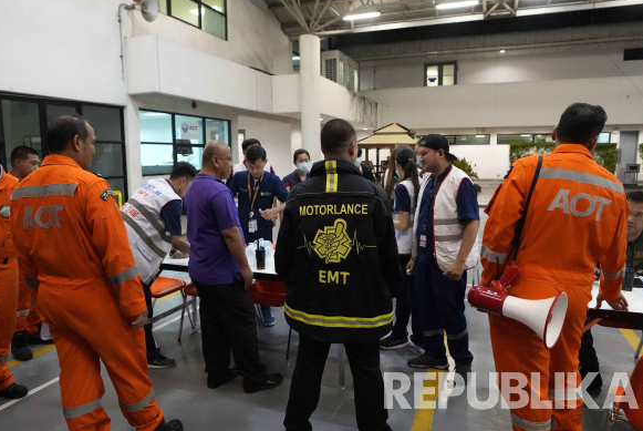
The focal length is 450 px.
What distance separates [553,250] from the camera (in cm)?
206

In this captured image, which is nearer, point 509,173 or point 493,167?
point 509,173

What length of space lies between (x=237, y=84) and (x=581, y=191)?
10.8 meters

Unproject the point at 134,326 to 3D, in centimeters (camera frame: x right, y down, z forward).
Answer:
(-98, 58, 234)

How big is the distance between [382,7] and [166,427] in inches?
532

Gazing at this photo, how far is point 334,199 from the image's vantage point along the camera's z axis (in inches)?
86.1

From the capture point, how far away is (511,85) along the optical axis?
64.2 feet

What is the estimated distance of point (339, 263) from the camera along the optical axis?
2193mm

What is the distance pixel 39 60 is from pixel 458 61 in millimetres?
18599

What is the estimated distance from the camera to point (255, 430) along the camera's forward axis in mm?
2703

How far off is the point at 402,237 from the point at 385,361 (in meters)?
1.06

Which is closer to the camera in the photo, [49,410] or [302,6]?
[49,410]

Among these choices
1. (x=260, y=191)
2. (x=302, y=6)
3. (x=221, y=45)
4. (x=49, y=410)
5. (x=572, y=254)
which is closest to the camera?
(x=572, y=254)

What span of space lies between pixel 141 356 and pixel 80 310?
455 mm

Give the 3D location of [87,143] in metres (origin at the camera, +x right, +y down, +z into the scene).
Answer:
(-1.23, -0.37, 2.42)

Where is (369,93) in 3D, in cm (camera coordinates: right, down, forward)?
(217, -551, 2109)

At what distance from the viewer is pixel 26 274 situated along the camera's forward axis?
8.00 feet

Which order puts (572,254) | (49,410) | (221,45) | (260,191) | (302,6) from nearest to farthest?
(572,254), (49,410), (260,191), (221,45), (302,6)

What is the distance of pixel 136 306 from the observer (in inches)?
90.0

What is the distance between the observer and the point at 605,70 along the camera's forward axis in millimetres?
19648

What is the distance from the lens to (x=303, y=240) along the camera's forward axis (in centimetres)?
225

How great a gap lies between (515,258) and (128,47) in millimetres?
8791

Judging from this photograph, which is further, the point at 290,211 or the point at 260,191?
the point at 260,191
